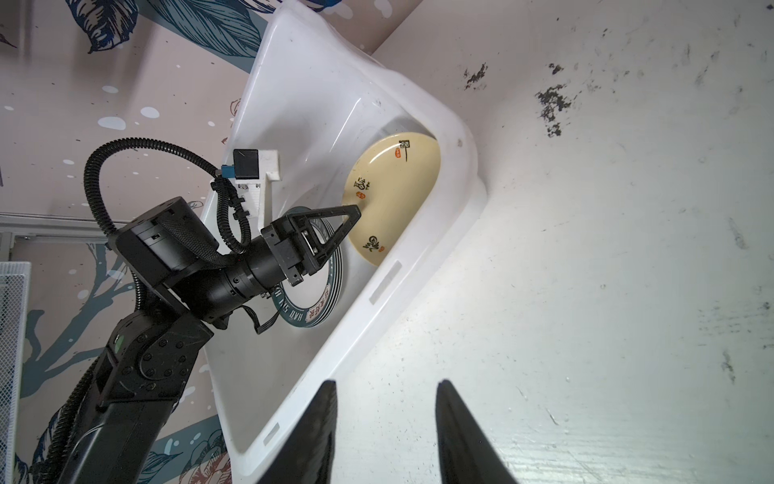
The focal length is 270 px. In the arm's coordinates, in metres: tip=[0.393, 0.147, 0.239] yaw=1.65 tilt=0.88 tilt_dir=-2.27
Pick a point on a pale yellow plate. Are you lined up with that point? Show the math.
Pale yellow plate: at (393, 175)
Where the gripper would land if lowered vertically: (534, 311)
Offset right in the picture: about -0.149 m
Offset up in the picture: about 0.150 m
Picture right, in the arm's axes = (cos(yaw), sin(yaw)) = (cos(1.65), sin(1.65)) = (-0.079, 0.997)
Picture up, in the arm's axes = (-sin(yaw), cos(yaw)) = (-0.997, -0.079)
Move = offset right * picture right + offset up * picture up = -0.149 * (-0.079, 0.997) + 0.150 * (-0.997, -0.079) = (-0.138, -0.160) m
Goal = tip + move = (0.393, 0.147) + (-0.138, -0.160) = (0.255, -0.013) m
Length of the move = sqrt((-0.138)^2 + (-0.160)^2) = 0.211 m
Lined up (within 0.02 m)? 0.211 >= 0.02, so no
